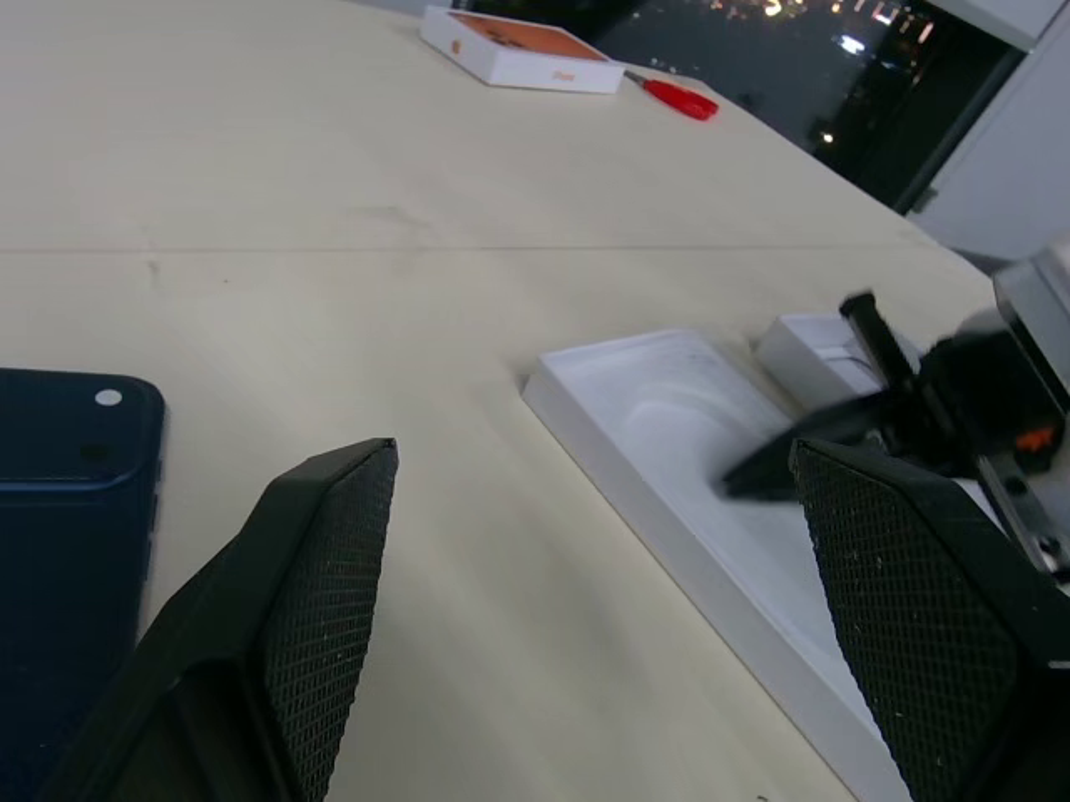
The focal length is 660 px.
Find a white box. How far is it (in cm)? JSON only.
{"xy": [504, 50], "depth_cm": 52.5}
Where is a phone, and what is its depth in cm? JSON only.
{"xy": [79, 433], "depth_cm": 16.5}
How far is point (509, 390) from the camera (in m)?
0.25
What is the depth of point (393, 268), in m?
0.28
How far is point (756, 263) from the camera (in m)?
0.43
